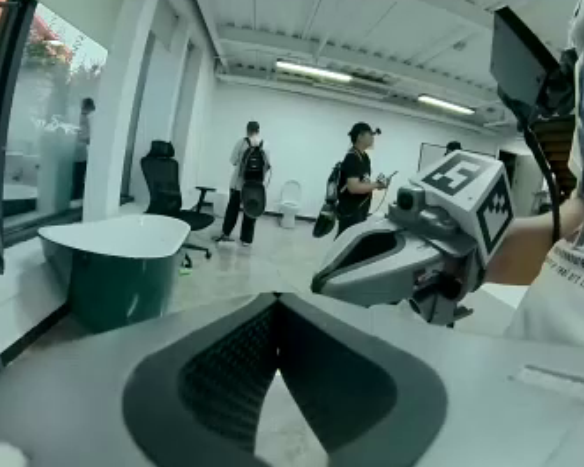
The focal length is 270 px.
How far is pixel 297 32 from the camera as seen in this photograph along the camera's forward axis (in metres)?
2.75

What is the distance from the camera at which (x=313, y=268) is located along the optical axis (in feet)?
9.78

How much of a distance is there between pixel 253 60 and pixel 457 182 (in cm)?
435.6

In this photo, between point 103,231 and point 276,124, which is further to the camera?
point 276,124

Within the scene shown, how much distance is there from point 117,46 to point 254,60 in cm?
273.8

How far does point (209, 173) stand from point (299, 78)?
2.22m

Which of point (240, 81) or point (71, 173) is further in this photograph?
point (240, 81)

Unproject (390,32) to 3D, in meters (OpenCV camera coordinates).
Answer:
(1.201, -2.252, 2.413)

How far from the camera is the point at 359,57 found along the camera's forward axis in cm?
307.7

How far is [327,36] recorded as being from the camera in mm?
2594

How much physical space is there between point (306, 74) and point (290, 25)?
1.14m

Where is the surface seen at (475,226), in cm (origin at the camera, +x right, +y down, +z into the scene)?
(14.8, 0.0, 19.6)

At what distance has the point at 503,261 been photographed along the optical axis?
25.0cm

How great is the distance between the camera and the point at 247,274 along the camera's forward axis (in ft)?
8.55

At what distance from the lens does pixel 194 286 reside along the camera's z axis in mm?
2168

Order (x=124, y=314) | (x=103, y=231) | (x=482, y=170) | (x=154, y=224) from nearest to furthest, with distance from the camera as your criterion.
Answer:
(x=482, y=170)
(x=124, y=314)
(x=103, y=231)
(x=154, y=224)

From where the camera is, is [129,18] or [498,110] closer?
[129,18]

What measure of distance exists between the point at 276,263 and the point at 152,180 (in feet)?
5.05

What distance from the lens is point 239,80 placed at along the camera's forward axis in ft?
12.43

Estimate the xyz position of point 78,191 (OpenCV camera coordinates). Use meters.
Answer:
(-1.670, -0.252, 1.723)

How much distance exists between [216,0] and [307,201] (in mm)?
3314

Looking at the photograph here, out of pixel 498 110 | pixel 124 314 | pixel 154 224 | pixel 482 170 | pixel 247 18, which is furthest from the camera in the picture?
pixel 498 110

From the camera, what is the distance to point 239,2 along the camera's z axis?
85.24 inches
